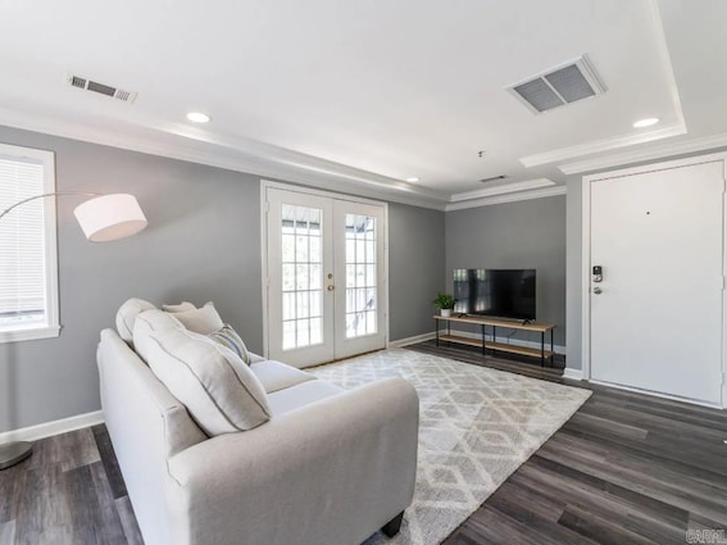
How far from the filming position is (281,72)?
212 centimetres

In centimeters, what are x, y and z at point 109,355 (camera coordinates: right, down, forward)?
(-144, 47, 203)

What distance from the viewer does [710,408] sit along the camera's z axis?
124 inches

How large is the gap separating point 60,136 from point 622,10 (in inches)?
138

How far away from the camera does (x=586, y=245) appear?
3.81 metres

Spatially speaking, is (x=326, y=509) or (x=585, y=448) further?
(x=585, y=448)

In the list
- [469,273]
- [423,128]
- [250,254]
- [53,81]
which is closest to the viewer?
[53,81]

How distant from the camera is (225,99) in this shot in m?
2.44

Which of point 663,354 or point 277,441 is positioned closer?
point 277,441

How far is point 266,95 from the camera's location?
2.40m

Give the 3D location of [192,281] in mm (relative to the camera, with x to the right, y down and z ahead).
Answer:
(-1572, 82, 3317)

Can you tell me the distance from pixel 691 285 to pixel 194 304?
4425mm

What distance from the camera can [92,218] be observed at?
7.72ft

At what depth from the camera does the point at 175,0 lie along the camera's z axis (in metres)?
1.53

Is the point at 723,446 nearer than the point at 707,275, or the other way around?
the point at 723,446

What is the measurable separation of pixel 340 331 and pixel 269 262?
135 centimetres

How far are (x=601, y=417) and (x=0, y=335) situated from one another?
4451mm

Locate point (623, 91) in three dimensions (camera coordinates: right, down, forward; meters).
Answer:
(1.67, -1.16, 2.39)

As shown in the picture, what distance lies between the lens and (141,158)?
9.87 feet

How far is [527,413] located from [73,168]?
4.01 meters

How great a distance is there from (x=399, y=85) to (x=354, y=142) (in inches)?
43.5

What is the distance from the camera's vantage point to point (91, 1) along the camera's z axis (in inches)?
60.2

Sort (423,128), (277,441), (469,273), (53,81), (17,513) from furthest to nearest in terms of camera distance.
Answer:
(469,273) > (423,128) > (53,81) > (17,513) > (277,441)
